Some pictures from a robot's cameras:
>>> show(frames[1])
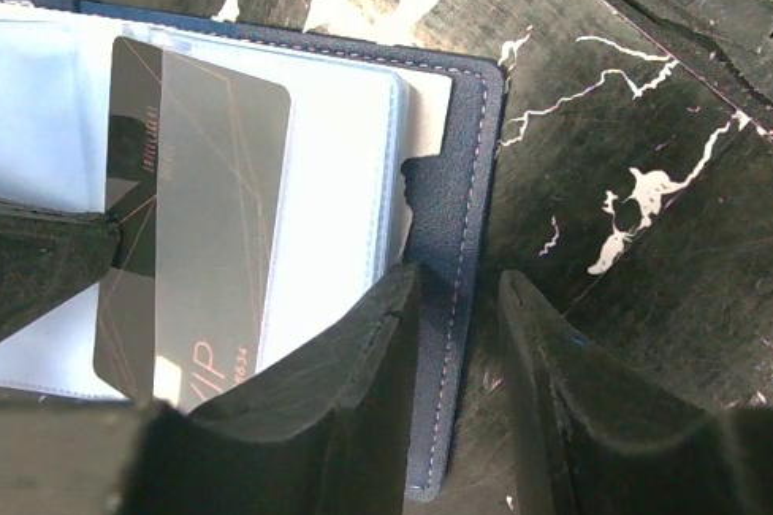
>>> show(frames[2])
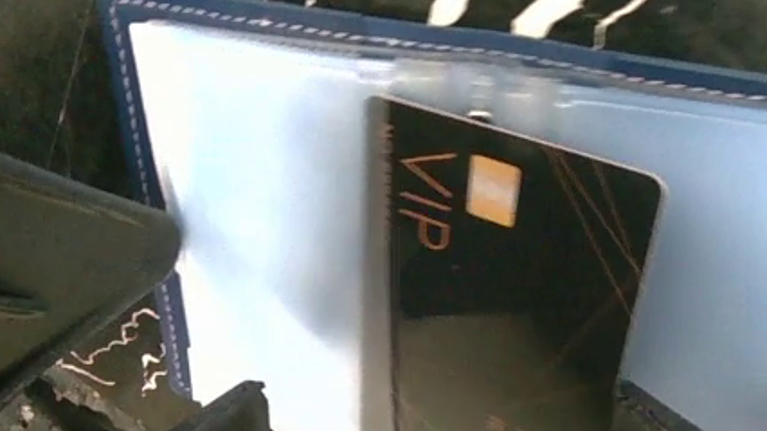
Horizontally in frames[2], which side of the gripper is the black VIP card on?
right

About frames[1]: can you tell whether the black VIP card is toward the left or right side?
left

